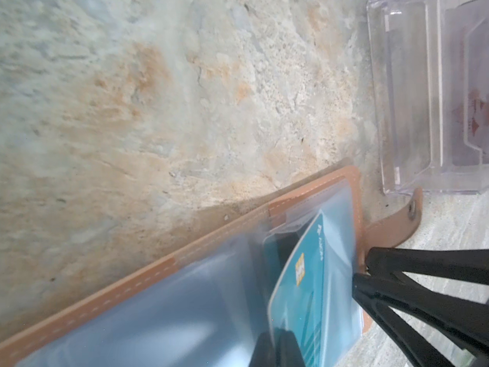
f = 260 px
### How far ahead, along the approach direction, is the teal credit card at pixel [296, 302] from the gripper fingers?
about 0.014 m

